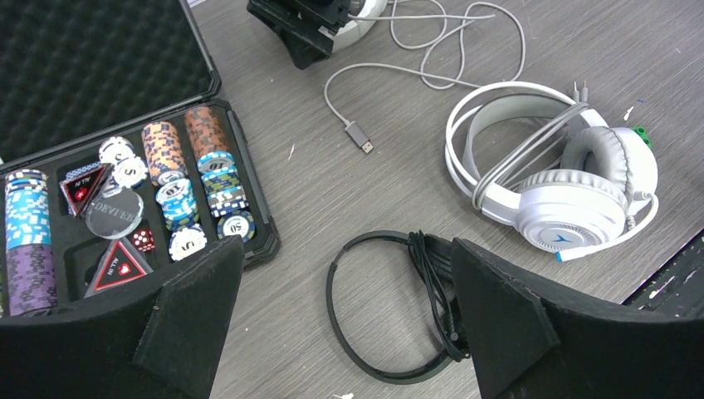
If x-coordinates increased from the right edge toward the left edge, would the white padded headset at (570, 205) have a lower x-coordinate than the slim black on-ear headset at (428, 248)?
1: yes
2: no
1
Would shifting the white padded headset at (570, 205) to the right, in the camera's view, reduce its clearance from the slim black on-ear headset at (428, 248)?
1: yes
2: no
2
